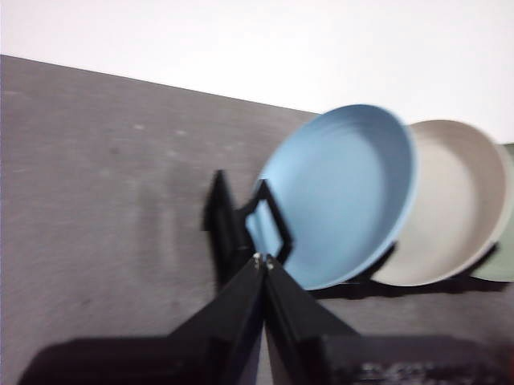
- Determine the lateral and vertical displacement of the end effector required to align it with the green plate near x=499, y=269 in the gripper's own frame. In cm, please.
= right by 28.9; down by 17.2
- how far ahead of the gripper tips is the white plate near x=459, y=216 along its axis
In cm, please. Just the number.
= 23.5
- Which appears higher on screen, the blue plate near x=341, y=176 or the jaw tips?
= the blue plate near x=341, y=176
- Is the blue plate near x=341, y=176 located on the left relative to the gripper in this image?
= no
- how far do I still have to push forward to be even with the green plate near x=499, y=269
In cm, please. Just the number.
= 27.2
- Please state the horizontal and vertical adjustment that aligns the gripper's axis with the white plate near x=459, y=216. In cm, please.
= right by 20.5; down by 8.5
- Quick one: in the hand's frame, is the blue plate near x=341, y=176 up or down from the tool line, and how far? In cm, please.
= down by 4.8
